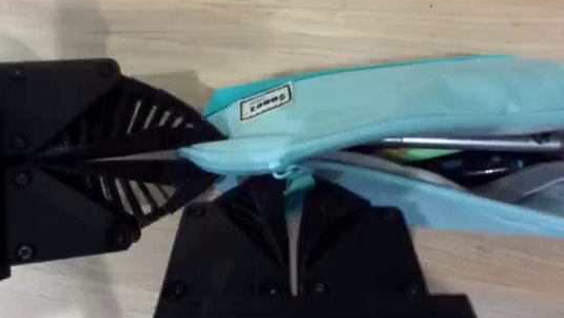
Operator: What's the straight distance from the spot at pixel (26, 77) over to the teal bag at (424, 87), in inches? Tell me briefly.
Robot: Approximately 6.8 in.
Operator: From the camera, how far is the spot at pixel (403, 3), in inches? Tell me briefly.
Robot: Estimated at 9.8 in.
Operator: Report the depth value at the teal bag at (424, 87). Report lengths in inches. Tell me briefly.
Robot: I'd say 6.9 in.
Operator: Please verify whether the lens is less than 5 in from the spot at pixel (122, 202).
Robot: no
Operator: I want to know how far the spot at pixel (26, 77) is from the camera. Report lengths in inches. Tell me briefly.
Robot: Close to 6.5 in.
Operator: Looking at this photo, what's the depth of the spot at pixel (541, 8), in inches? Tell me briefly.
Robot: Depth: 9.4 in.
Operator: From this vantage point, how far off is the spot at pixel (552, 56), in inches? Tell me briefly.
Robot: The spot at pixel (552, 56) sits about 9.5 in away.
